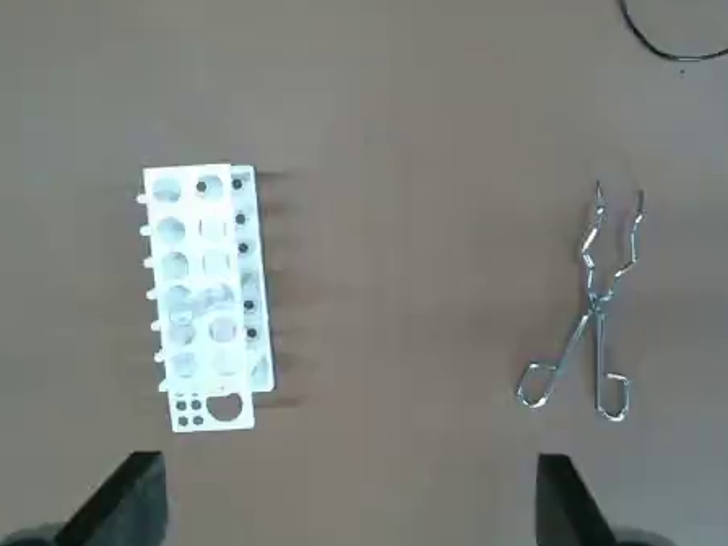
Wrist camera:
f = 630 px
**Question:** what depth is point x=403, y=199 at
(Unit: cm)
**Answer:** It's about 59.6 centimeters away.

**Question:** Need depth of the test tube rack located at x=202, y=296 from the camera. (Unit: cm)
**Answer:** That's 52.2 centimeters.

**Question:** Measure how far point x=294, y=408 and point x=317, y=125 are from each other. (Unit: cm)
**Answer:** They're about 27.7 centimeters apart.

